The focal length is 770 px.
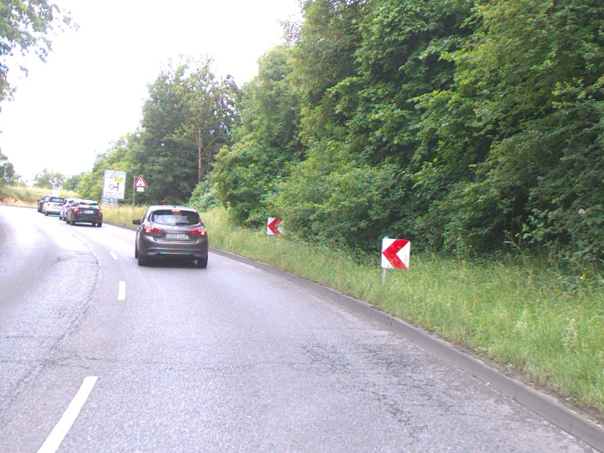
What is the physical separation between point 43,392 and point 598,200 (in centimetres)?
791

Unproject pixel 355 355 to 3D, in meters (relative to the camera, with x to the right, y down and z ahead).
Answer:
(0.60, 1.37, 8.68)

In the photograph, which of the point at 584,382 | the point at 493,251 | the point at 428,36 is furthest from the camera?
the point at 428,36

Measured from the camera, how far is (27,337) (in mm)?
9201

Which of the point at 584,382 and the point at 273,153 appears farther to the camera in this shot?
the point at 273,153

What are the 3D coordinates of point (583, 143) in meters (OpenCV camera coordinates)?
(4.16, -1.18, 11.47)

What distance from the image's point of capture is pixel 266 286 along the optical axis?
52.5 ft

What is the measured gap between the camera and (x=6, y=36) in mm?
19448

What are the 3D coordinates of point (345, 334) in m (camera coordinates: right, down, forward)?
(0.57, 1.35, 10.19)

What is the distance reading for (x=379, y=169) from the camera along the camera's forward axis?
64.4 feet

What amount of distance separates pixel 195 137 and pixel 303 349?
2266 inches

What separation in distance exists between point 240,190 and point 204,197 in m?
22.3

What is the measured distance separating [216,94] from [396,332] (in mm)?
56754

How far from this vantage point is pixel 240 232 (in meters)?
30.4

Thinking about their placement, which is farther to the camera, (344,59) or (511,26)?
(344,59)

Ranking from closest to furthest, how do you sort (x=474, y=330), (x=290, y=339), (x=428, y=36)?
(x=474, y=330) → (x=290, y=339) → (x=428, y=36)

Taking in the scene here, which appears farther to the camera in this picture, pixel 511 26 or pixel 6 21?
pixel 6 21

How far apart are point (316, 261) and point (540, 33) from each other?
23.3ft

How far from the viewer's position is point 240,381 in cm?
699

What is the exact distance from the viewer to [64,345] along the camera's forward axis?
876cm

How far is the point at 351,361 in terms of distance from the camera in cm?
825

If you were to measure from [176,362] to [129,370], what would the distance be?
584 mm

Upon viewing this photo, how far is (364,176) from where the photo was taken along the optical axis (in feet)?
59.3
